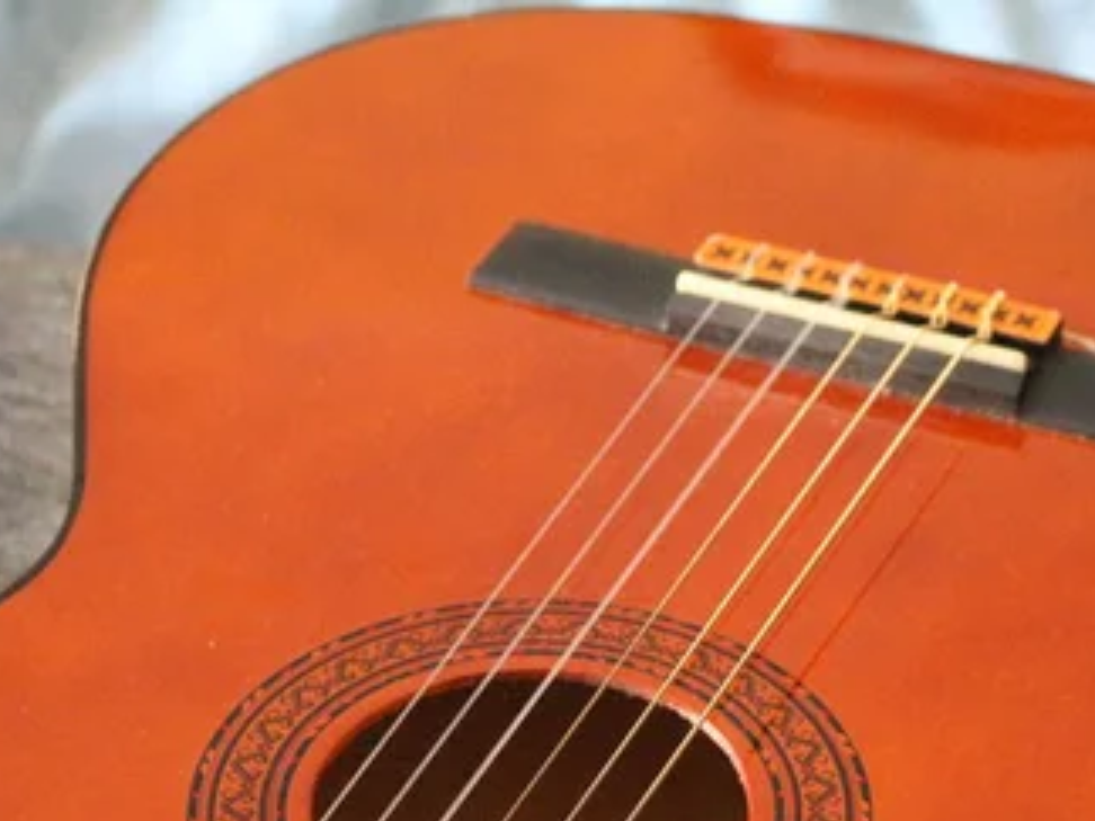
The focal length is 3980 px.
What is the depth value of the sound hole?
83.2 centimetres

